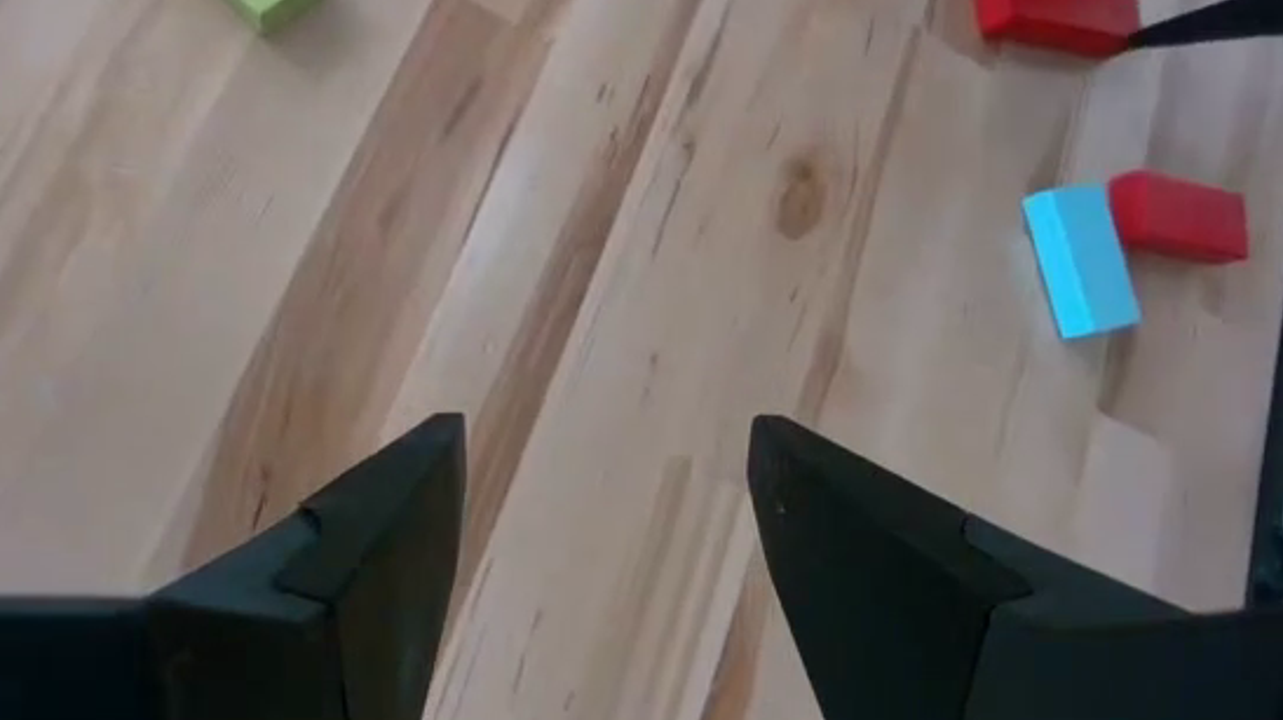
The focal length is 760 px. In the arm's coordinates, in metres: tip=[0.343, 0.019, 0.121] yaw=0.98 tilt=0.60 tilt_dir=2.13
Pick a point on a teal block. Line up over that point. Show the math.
Teal block: at (1070, 221)
Spot straight below the gripper: (471, 462)
Gap right in the picture ≈ 0.237 m
Gap up in the picture ≈ 0.095 m
Picture right, in the arm's axes = (cos(yaw), sin(yaw)) = (cos(0.98), sin(0.98)) = (0.557, 0.830)
Picture up, in the arm's axes = (-sin(yaw), cos(yaw)) = (-0.830, 0.557)
Move = gap right × picture right + gap up × picture up = 0.237 × (0.557, 0.830) + 0.095 × (-0.830, 0.557) = (0.053, 0.250) m
New position = tip + move = (0.343, 0.019) + (0.053, 0.250) = (0.396, 0.269) m
Distance to move = √(0.053² + 0.250²) = 0.256 m
Lined up to begin with (within 0.02 m)? 0.256 ≥ 0.02, so no
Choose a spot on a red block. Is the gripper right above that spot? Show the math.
Red block: at (1040, 10)
Spot straight below the gripper: (471, 462)
Gap right in the picture ≈ 0.231 m
Gap up in the picture ≈ 0.184 m
Picture right, in the arm's axes = (cos(yaw), sin(yaw)) = (cos(0.98), sin(0.98)) = (0.557, 0.830)
Picture up, in the arm's axes = (-sin(yaw), cos(yaw)) = (-0.830, 0.557)
Move = gap right × picture right + gap up × picture up = 0.231 × (0.557, 0.830) + 0.184 × (-0.830, 0.557) = (-0.024, 0.294) m
New position = tip + move = (0.343, 0.019) + (-0.024, 0.294) = (0.319, 0.313) m
Distance to move = √((-0.024)² + 0.294²) = 0.295 m
Lined up (within 0.02 m)? 0.295 ≥ 0.02, so no
